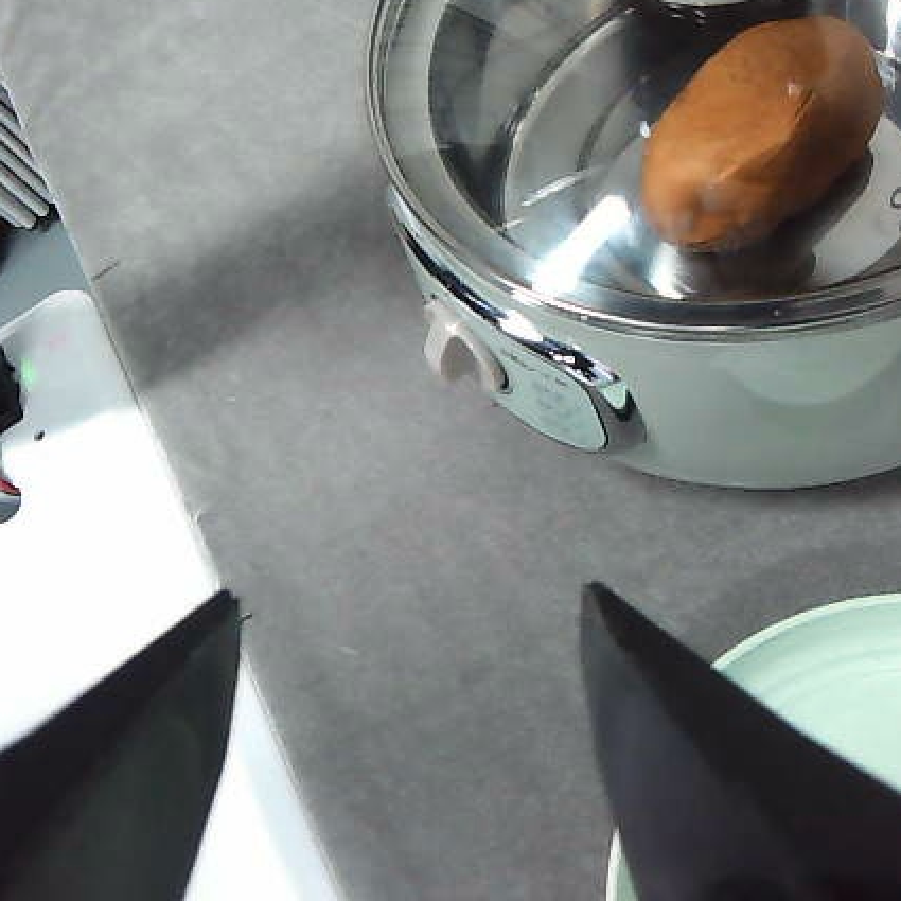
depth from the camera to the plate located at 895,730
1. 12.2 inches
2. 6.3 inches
1
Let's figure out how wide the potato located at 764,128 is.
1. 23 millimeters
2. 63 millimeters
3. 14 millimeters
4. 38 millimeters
2
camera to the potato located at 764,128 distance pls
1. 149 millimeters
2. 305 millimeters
2
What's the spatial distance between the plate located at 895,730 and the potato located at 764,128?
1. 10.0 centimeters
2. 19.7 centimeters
2
